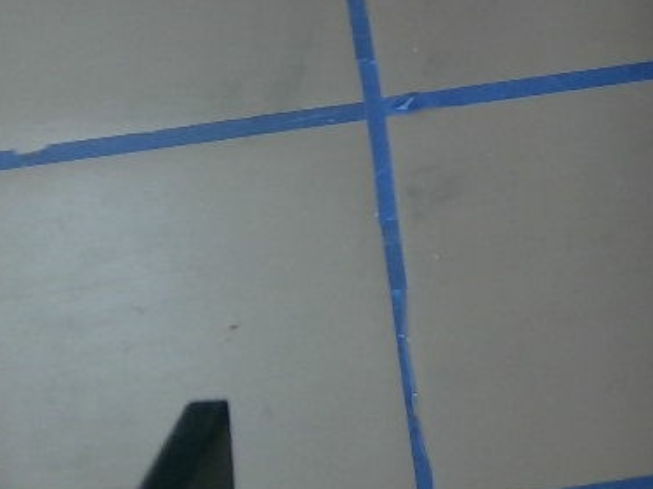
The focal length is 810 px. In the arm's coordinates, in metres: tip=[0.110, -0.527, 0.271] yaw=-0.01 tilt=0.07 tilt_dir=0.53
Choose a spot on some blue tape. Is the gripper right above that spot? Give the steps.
Blue tape: pixel (395, 254)
Spot straight below the gripper: (410, 198)
Offset right in the image: about -0.009 m
Offset up in the image: about -0.030 m
Image right, in the arm's axes = (cos(yaw), sin(yaw)) = (cos(-0.01), sin(-0.01)) = (1.000, -0.010)
Image up, in the arm's axes = (-sin(yaw), cos(yaw)) = (0.010, 1.000)
Move = offset right * image right + offset up * image up = -0.009 * (1.000, -0.010) + (-0.030) * (0.010, 1.000) = (-0.009, -0.030) m
New position = tip + move = (0.110, -0.527) + (-0.009, -0.030) = (0.101, -0.557) m
Length of the move = sqrt((-0.009)^2 + (-0.030)^2) = 0.031 m
Lined up (within 0.02 m)? 0.031 >= 0.02, so no
